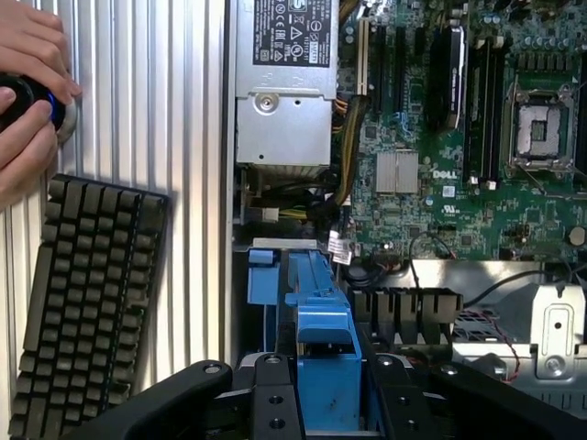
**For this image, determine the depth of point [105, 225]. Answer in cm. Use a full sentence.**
From the viewpoint of this photo, point [105, 225] is 37.5 cm away.

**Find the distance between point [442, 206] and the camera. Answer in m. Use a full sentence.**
Point [442, 206] sits 0.393 m from the camera.

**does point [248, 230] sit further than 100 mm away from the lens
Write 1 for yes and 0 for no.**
1

